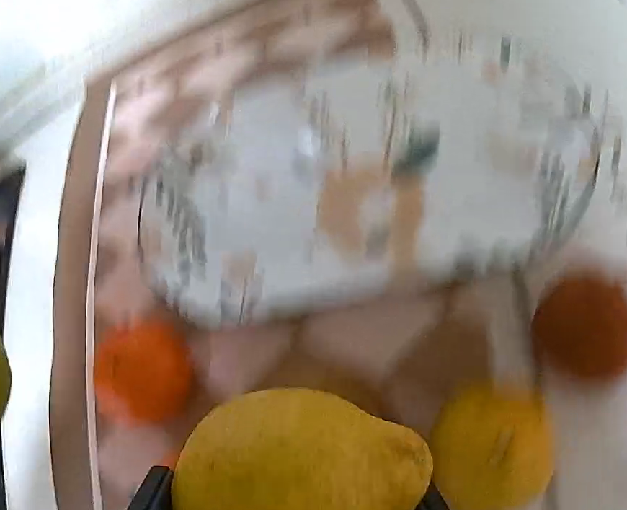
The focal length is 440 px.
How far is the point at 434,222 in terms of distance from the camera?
9.30 inches

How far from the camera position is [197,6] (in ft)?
1.24

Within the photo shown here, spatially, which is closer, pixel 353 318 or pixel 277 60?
pixel 353 318

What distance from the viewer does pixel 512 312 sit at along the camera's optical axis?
0.21 m

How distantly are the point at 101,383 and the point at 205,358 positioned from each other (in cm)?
6.6

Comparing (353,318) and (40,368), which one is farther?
(40,368)

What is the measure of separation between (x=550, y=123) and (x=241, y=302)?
0.21m

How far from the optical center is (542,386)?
196 mm

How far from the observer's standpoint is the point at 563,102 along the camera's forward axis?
230 mm

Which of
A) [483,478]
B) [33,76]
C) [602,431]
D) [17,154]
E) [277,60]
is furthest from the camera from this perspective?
[17,154]

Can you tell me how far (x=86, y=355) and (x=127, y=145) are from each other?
0.18 meters

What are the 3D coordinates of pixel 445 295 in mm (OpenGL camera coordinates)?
(70, -19, -229)

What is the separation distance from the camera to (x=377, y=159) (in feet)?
0.87

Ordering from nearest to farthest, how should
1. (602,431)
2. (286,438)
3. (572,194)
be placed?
(286,438) → (602,431) → (572,194)

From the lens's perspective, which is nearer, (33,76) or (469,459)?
(469,459)

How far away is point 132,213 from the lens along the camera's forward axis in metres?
0.33

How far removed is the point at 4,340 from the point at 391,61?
403 mm

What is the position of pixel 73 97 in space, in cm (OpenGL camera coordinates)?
(-26.4, 19.7, -43.8)

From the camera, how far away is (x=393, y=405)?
21.7 cm

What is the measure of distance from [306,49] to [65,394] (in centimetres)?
32.8

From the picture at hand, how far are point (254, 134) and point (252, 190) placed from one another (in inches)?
1.70

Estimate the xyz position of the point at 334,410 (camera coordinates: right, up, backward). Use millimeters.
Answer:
(5, -33, -93)

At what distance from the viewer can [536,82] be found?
24.4 centimetres
